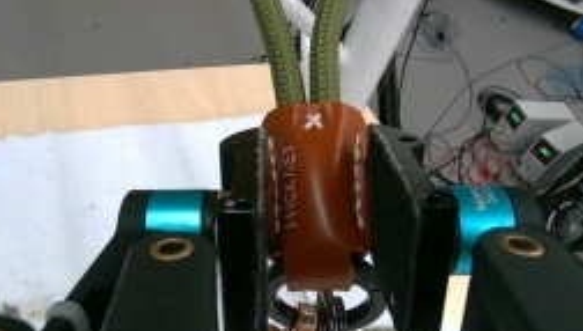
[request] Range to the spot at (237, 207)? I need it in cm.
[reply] 8.5 centimeters
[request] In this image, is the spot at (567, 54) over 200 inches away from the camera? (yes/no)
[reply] No
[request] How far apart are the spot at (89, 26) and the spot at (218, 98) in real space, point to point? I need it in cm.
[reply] 124.7 centimeters
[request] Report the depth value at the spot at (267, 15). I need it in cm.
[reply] 12.6 centimeters
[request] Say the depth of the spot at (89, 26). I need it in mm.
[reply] 1545 millimeters
